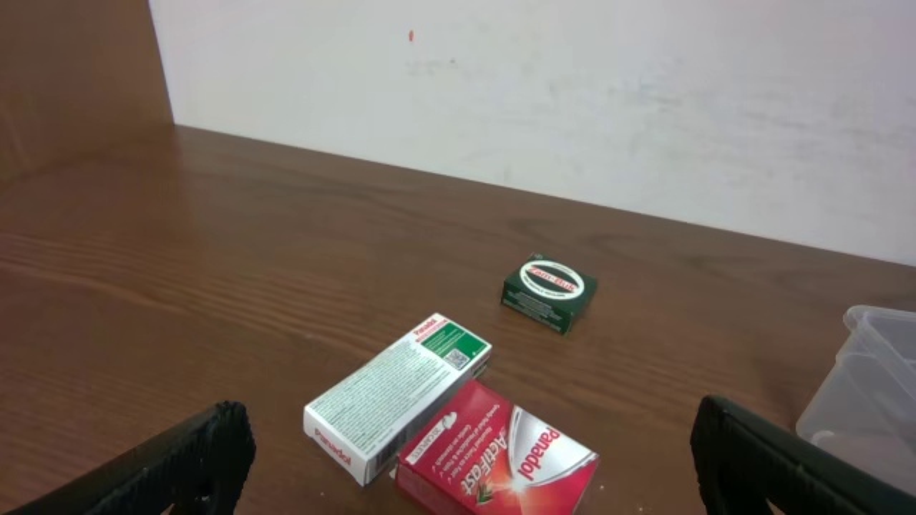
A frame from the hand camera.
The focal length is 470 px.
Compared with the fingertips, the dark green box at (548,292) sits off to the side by 2.8 inches right.
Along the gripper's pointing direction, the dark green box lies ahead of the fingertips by 10.3 inches.
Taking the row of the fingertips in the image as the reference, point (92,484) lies below it.
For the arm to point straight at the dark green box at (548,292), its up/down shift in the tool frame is 4.8 inches down.
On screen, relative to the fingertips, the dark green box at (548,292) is higher.
